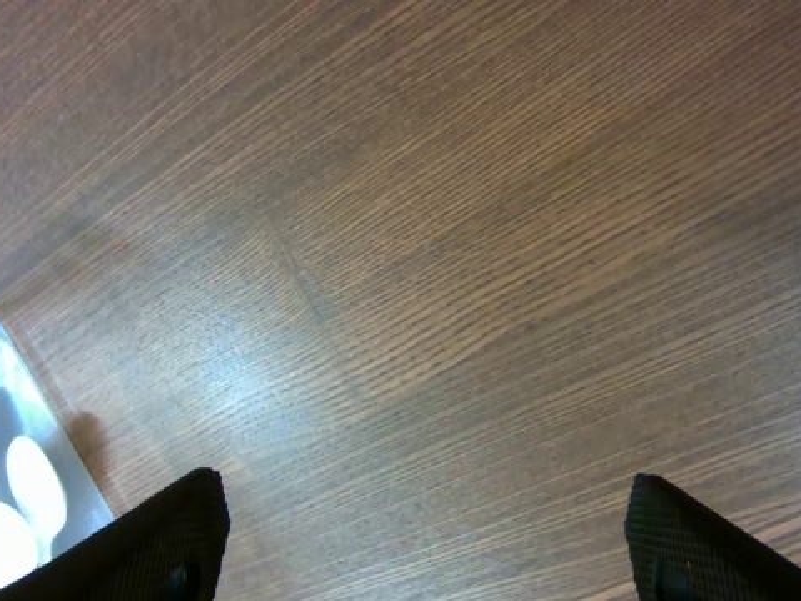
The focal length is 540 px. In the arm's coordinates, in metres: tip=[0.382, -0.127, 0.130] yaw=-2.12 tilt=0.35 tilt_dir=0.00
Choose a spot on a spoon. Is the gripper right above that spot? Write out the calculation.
Spoon: pixel (39, 494)
Going straight down, the gripper lands at: (490, 338)
Offset right in the picture ≈ -0.230 m
Offset up in the picture ≈ -0.090 m
Picture right, in the arm's axes = (cos(yaw), sin(yaw)) = (cos(-2.12), sin(-2.12)) = (-0.522, -0.853)
Picture up, in the arm's axes = (-sin(yaw), cos(yaw)) = (0.853, -0.522)
Move = offset right × picture right + offset up × picture up = -0.230 × (-0.522, -0.853) + (-0.090) × (0.853, -0.522) = (0.043, 0.243) m
New position = tip + move = (0.382, -0.127) + (0.043, 0.243) = (0.425, 0.116) m
Distance to move = √(0.043² + 0.243²) = 0.247 m
Lined up (within 0.02 m)? 0.247 ≥ 0.02, so no
